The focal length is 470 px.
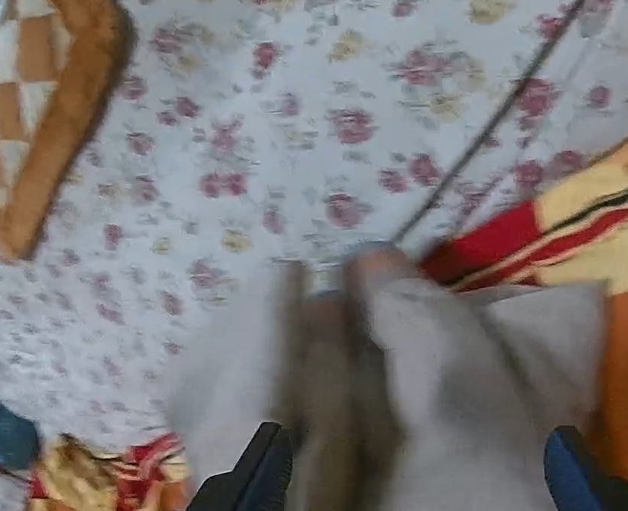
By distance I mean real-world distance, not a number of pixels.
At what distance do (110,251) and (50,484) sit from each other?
19.49 inches

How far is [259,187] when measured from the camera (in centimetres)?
36.5

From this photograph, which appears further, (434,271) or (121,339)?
(121,339)

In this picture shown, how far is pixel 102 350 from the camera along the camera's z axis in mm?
567

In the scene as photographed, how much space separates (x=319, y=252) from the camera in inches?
13.94

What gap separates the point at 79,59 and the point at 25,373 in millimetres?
631

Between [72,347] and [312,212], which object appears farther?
[72,347]

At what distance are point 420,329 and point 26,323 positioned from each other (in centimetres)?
71.3

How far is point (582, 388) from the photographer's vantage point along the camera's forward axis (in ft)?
0.538

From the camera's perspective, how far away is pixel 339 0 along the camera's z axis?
306mm

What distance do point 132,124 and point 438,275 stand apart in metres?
0.318

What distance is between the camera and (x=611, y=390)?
6.35 inches

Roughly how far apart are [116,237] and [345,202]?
0.928ft

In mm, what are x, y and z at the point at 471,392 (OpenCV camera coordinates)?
(58, 52, 163)

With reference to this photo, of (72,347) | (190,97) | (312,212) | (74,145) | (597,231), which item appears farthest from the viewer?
(72,347)

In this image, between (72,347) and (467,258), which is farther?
(72,347)

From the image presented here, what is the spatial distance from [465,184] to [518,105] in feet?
0.209

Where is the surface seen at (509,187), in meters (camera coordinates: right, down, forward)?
(0.125, -0.047, 0.283)

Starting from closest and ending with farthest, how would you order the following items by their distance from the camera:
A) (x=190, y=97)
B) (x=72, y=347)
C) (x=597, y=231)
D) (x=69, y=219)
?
(x=597, y=231)
(x=190, y=97)
(x=69, y=219)
(x=72, y=347)

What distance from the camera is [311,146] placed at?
0.333 m

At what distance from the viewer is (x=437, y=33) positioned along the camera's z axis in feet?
0.879

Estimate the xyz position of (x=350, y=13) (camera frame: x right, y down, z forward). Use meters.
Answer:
(0.018, -0.173, 0.302)

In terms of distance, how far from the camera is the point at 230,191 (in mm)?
383
